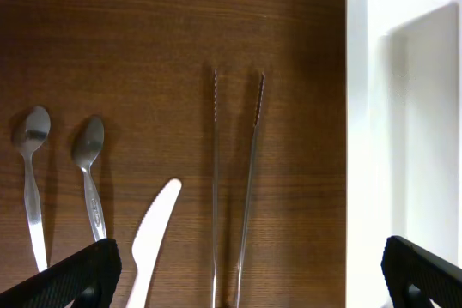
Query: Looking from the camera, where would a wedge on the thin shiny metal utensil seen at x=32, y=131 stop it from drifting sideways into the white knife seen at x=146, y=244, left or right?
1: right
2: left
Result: 1
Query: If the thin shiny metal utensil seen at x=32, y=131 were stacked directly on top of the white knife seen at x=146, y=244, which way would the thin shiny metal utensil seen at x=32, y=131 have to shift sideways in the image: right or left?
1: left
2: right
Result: 2
